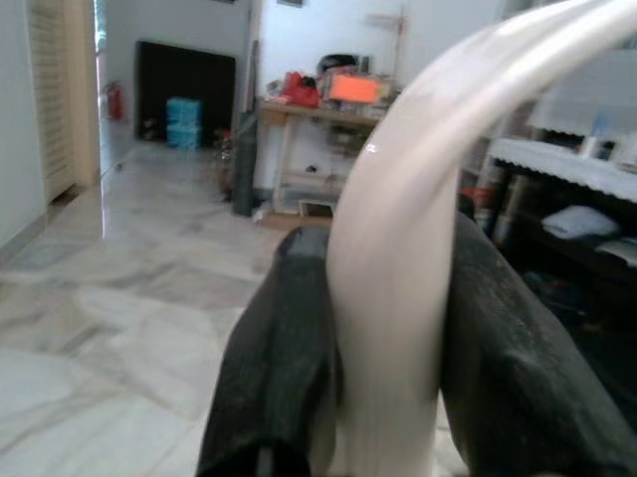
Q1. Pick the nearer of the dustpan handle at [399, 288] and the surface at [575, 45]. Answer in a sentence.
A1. Between the dustpan handle at [399, 288] and the surface at [575, 45], the lens is nearest to the dustpan handle at [399, 288].

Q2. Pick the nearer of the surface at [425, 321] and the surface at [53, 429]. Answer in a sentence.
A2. Between the surface at [425, 321] and the surface at [53, 429], the lens is nearest to the surface at [425, 321].

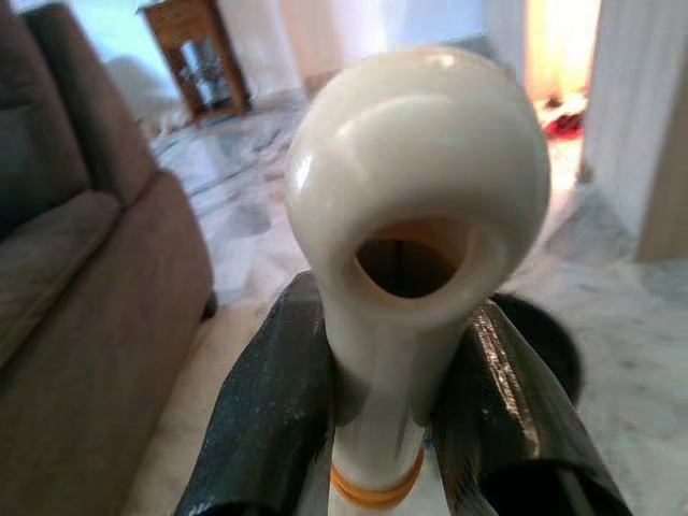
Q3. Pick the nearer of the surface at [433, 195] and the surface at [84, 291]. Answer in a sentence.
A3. Between the surface at [433, 195] and the surface at [84, 291], the lens is nearest to the surface at [433, 195].

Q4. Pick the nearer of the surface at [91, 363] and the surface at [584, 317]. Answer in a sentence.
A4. Between the surface at [91, 363] and the surface at [584, 317], the lens is nearest to the surface at [91, 363].

